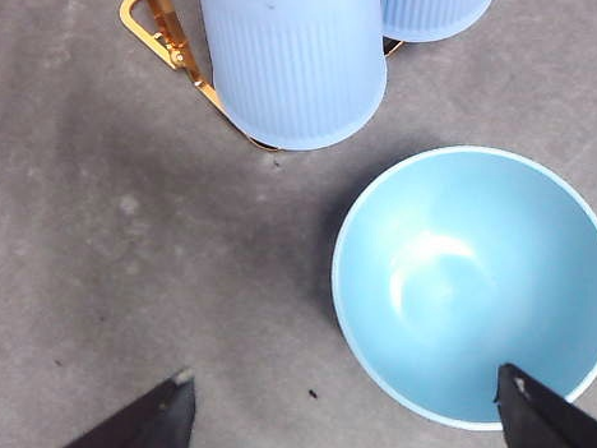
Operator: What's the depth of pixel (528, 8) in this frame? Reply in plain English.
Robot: Judging by eye, pixel (528, 8) is 34.7 centimeters from the camera.
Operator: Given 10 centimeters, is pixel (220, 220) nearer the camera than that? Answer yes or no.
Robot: no
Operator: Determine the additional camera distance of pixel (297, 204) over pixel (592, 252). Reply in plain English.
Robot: Compared with pixel (592, 252), pixel (297, 204) is farther from the lens by 6.8 centimeters.
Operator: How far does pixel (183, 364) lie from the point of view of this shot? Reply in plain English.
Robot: Pixel (183, 364) sits 29.5 centimeters from the camera.
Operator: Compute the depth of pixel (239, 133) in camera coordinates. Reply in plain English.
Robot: Along the camera's viewing axis, pixel (239, 133) is 33.3 centimeters out.
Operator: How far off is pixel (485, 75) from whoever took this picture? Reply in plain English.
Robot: The distance from the camera to pixel (485, 75) is 33.5 centimeters.
